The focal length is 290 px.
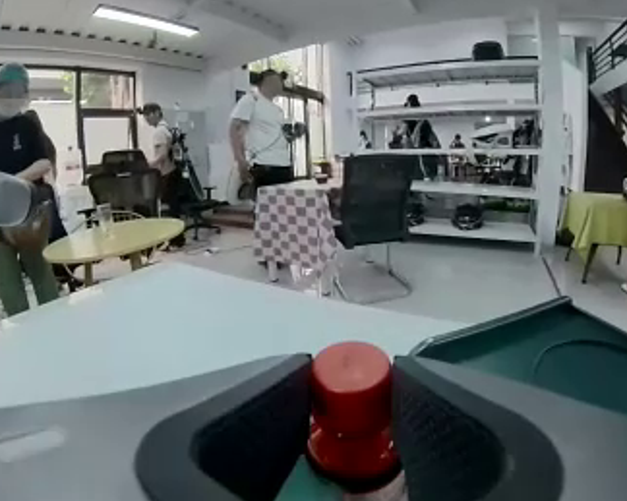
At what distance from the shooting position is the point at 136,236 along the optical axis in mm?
1118

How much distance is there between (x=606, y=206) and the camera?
147.8 centimetres

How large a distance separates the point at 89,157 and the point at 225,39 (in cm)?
280.8

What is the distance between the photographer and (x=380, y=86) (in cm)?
322.6

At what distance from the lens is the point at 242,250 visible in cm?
330.6

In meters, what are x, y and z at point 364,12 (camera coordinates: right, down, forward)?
(0.583, -3.082, 3.038)

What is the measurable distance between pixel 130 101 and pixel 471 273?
5.570m

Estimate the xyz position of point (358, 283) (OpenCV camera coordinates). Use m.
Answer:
(0.351, 0.261, 2.269)

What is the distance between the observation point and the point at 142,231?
1.197 m

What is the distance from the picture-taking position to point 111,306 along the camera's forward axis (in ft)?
1.368

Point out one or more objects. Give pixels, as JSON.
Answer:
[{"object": "small bottle", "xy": [355, 442]}]

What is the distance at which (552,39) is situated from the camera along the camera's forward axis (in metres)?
1.972

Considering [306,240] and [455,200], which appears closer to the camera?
[306,240]

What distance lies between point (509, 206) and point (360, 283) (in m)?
2.206

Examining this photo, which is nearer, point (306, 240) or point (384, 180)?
point (384, 180)

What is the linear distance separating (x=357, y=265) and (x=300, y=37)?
342.0 cm

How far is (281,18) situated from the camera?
327.4cm

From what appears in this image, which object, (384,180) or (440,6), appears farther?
(440,6)
